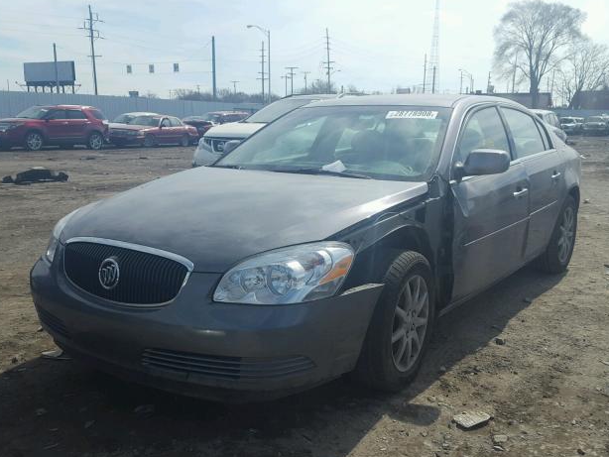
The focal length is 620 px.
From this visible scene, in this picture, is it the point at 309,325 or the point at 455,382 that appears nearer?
the point at 309,325

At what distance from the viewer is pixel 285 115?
17.0 feet

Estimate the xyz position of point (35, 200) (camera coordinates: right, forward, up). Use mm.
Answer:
(-4544, 10455, 469)

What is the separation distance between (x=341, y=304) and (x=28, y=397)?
1788 mm

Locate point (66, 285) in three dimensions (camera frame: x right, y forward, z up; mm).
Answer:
(-1207, 3146, -292)

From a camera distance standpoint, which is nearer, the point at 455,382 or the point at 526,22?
the point at 455,382

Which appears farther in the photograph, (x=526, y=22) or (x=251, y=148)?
(x=526, y=22)

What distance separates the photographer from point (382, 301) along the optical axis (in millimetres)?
3168

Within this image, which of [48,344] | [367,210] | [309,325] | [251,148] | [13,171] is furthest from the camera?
[13,171]

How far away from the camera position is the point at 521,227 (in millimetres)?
4780

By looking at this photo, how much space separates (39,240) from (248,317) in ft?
17.5

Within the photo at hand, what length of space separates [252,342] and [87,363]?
950 mm

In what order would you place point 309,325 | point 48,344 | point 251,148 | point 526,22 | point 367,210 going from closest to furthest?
1. point 309,325
2. point 367,210
3. point 48,344
4. point 251,148
5. point 526,22

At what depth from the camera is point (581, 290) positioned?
5444 mm

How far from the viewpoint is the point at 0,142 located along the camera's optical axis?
2246 centimetres

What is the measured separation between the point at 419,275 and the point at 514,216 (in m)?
1.51

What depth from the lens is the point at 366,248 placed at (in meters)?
3.13

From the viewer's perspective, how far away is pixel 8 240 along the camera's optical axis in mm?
7240

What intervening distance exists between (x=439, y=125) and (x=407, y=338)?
1563 millimetres

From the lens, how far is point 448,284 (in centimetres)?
389

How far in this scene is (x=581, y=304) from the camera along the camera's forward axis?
5061 millimetres

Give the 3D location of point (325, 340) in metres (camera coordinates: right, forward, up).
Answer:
(0.10, 2.85, -0.52)

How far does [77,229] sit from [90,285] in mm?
423
